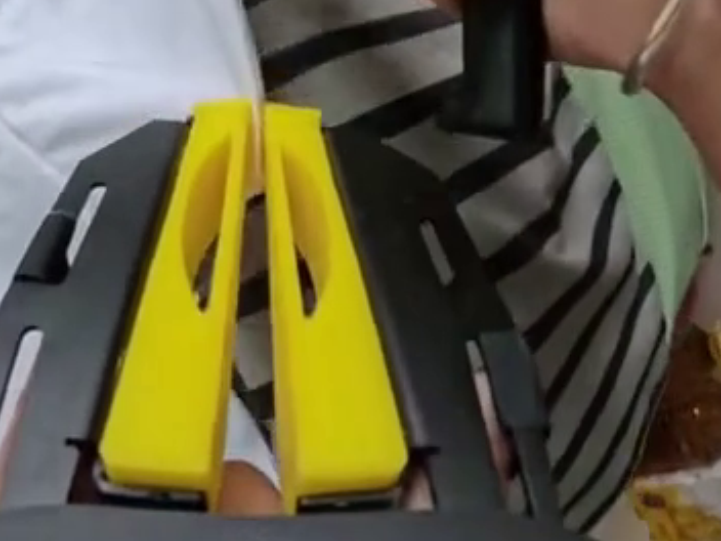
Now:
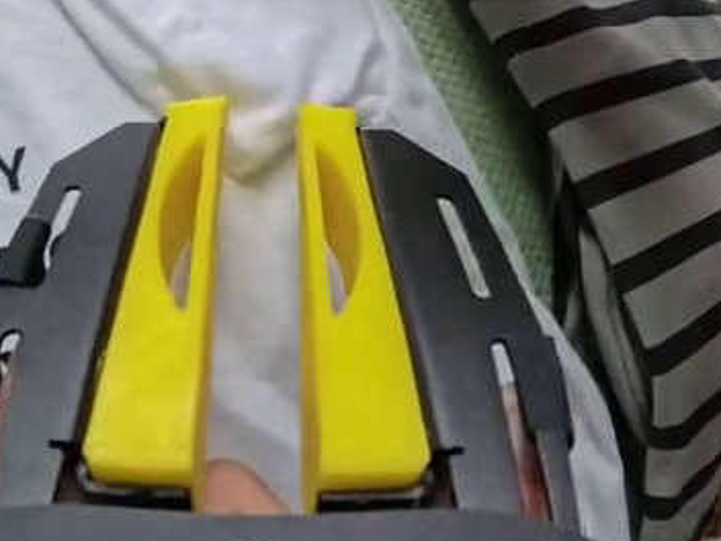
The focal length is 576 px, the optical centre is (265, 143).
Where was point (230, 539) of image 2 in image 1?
on the gripper
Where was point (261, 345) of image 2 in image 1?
out of view
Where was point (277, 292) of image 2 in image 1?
out of view
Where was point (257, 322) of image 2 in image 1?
out of view
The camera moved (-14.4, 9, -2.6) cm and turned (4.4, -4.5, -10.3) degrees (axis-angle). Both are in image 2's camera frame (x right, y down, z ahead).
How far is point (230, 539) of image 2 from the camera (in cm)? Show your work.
Match in image 1: it moves with the camera, so can't triangulate
Estimated depth ≈ 5.0 cm
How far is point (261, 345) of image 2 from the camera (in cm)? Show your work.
Match in image 1: out of view, so can't triangulate
Estimated depth ≈ 18.0 cm
